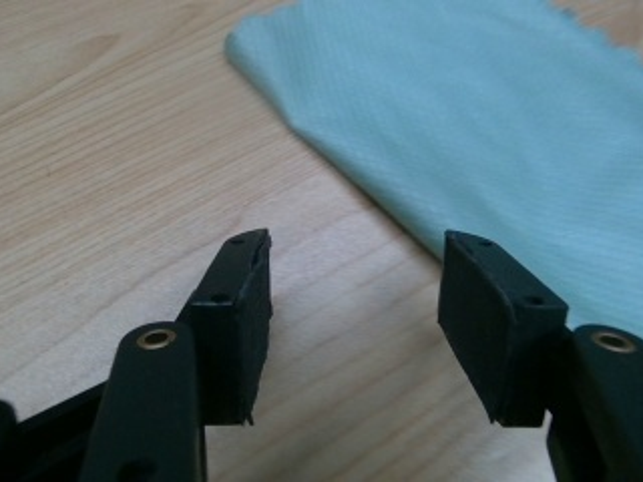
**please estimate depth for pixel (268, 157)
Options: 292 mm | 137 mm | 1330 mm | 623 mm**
137 mm

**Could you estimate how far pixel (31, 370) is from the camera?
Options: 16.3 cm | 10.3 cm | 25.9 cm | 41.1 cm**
10.3 cm

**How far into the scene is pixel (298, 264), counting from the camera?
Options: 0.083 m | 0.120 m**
0.120 m

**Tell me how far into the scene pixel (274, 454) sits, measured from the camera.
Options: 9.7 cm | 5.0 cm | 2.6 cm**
9.7 cm

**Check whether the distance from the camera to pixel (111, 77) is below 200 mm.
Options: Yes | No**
Yes

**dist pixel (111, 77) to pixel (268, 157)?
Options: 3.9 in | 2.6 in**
2.6 in

